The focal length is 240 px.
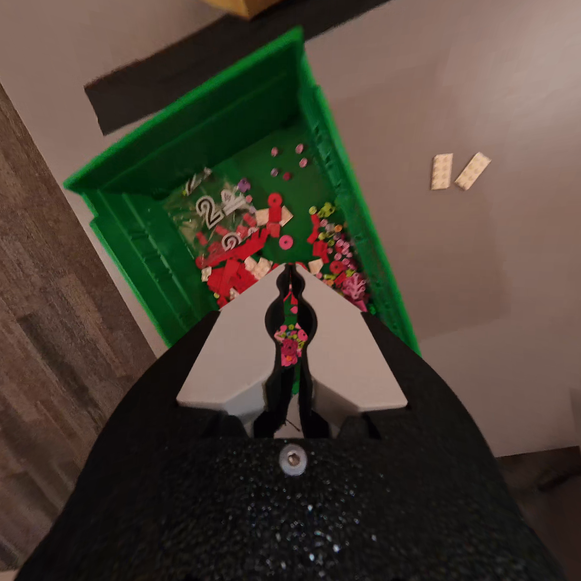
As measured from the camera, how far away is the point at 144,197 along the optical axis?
0.27m

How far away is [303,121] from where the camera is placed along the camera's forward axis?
25.1cm

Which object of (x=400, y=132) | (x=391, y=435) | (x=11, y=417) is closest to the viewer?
(x=391, y=435)

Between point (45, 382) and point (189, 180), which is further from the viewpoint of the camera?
point (45, 382)

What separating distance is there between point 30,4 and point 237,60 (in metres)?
0.22

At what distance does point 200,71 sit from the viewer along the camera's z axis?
0.823 feet

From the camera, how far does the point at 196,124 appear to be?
0.20 meters

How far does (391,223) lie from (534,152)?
0.483ft

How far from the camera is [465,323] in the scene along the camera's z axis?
0.994ft

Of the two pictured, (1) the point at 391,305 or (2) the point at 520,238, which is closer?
(1) the point at 391,305

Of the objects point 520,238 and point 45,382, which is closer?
point 520,238

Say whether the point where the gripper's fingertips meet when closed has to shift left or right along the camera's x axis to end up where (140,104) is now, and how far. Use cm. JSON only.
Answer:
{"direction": "left", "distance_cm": 16.2}

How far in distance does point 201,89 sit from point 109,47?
18.7cm

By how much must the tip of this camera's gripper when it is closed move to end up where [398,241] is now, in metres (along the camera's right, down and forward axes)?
(0.125, -0.041, 0.130)

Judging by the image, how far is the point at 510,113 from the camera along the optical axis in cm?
23.7

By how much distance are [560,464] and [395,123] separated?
0.52 meters

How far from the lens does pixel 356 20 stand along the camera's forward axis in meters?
0.23

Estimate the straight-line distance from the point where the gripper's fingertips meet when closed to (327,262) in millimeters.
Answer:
150

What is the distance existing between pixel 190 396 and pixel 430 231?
29.6 centimetres

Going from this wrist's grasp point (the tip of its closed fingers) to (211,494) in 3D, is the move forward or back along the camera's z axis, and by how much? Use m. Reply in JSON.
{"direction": "back", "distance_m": 0.107}

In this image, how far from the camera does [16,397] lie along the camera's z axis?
5.018 ft

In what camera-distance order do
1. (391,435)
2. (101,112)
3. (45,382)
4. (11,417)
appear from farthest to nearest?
(11,417)
(45,382)
(101,112)
(391,435)

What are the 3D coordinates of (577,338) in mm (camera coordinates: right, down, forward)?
(347, 58, 295)

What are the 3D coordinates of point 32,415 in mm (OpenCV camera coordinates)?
(-1654, 802, 1563)

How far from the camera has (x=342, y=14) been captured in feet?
0.74

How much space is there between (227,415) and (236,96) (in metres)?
0.22

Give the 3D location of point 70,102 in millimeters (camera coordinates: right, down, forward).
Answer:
(-243, -208, 270)
